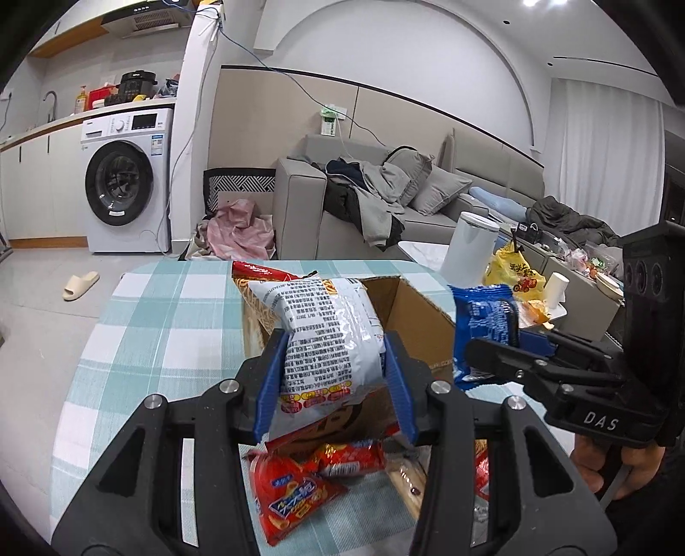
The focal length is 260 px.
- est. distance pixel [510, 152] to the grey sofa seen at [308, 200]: 3.08 m
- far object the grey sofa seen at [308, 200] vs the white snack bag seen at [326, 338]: the grey sofa
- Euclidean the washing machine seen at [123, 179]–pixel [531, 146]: 4.84 m
